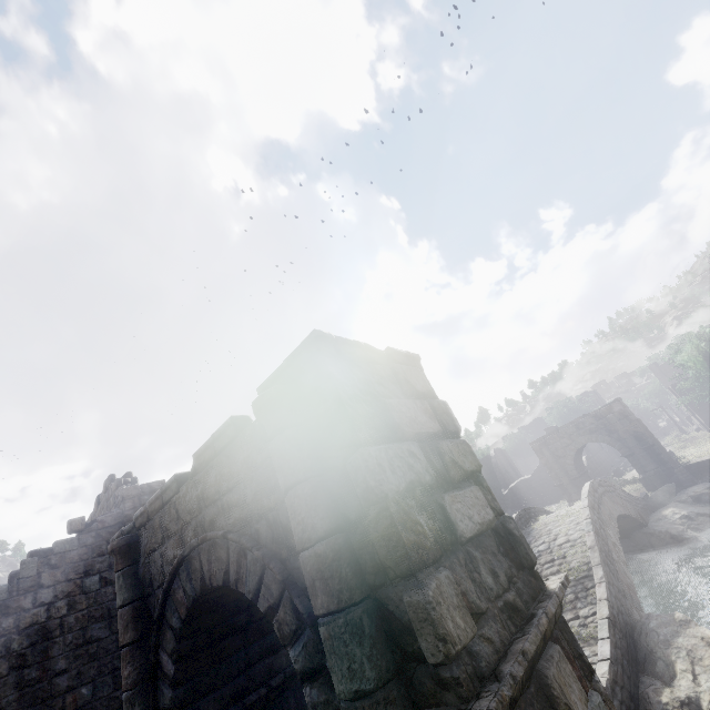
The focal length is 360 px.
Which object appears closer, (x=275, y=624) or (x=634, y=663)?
(x=275, y=624)

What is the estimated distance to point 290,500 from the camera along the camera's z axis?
3.98 meters

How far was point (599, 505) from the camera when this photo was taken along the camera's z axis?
15.0 meters

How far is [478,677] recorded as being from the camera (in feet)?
9.95

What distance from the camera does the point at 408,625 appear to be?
10.6ft

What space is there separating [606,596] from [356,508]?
11306 millimetres

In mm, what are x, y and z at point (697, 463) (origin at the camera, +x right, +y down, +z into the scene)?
(23077, 7293, 23938)

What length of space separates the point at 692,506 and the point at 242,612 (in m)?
24.0

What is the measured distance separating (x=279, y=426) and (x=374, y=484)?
1.41m

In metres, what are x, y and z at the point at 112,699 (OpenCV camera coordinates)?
(-6.25, 8.88, 9.16)

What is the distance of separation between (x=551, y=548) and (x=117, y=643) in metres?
15.2

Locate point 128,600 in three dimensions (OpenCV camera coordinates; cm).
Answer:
(-427, 463, 668)

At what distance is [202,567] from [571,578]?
13058 mm

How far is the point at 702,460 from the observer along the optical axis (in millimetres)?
23750

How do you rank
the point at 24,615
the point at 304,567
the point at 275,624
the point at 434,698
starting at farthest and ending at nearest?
the point at 24,615, the point at 275,624, the point at 304,567, the point at 434,698

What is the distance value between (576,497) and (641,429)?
296 inches

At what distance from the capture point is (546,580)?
4.84 meters

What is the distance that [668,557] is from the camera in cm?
1653

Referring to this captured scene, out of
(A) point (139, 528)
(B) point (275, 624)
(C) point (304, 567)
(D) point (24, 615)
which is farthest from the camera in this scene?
(D) point (24, 615)

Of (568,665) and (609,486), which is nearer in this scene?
(568,665)

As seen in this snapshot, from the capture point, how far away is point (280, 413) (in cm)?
436

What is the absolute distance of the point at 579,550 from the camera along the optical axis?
43.2ft

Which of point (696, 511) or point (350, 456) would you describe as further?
point (696, 511)
